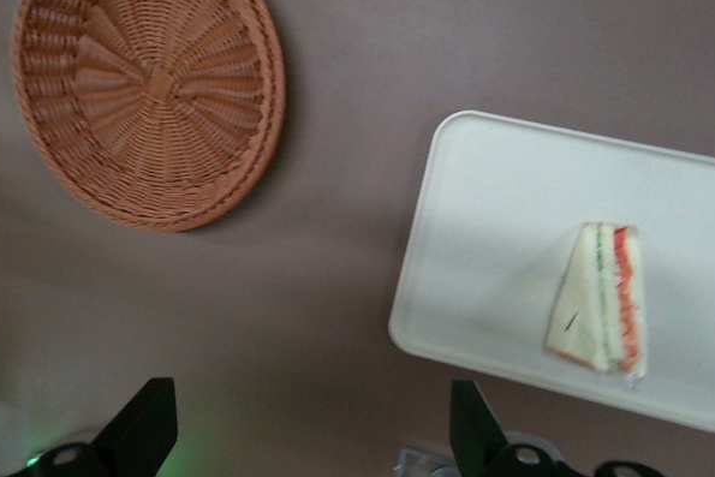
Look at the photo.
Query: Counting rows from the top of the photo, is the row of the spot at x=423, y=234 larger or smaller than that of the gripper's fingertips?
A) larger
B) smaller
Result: B
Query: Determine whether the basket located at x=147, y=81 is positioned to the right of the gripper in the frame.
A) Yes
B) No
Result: B
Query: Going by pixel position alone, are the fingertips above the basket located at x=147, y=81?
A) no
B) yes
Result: A
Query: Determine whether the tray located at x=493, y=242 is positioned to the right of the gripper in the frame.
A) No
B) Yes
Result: B
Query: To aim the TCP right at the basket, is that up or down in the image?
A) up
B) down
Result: A
